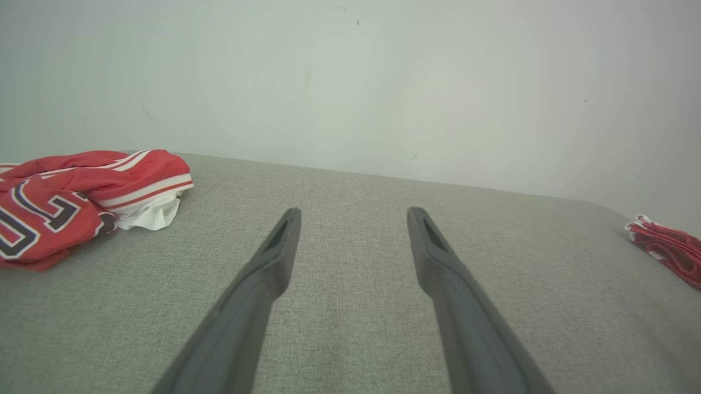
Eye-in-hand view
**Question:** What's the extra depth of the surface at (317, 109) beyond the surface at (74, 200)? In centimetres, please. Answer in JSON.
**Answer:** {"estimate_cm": 35.6}

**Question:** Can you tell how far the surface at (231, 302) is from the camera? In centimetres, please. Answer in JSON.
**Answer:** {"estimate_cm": 6.6}

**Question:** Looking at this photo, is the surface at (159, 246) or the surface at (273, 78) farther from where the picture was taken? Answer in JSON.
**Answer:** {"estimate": "surface at (273, 78)"}

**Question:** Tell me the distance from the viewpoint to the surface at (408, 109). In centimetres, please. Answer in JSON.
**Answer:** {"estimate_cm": 57.8}

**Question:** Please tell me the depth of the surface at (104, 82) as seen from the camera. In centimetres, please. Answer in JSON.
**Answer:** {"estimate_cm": 49.4}

